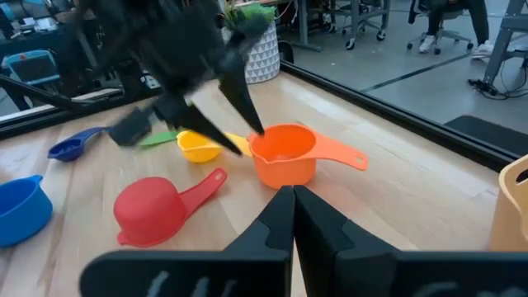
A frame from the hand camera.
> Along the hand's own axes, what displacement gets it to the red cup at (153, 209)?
Left 12.9 centimetres; down 10.1 centimetres; forward 14.5 centimetres
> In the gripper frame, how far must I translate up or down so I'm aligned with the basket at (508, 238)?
Down 7.7 centimetres
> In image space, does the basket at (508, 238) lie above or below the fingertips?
Below
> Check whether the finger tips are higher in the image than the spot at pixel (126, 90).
No
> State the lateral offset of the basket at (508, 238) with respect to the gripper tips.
Right 17.4 centimetres
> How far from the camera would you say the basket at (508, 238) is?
About 20.1 centimetres
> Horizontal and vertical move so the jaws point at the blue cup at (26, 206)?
Left 28.9 centimetres; down 11.4 centimetres
